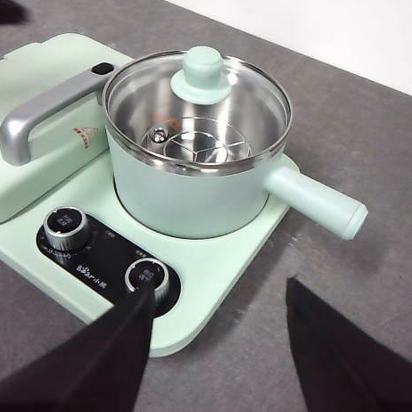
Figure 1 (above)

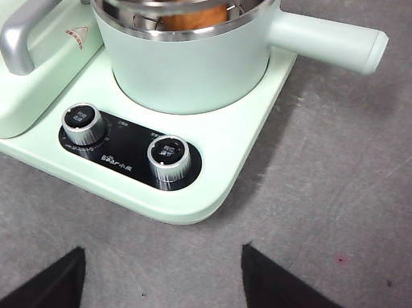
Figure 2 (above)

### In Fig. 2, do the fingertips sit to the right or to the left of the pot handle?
Left.

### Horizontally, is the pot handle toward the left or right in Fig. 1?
Left.

